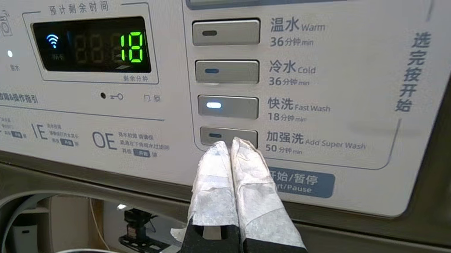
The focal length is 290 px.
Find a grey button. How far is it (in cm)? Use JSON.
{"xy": [227, 135], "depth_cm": 14.6}
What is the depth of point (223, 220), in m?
0.09
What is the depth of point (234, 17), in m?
0.12
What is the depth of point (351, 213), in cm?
14.4
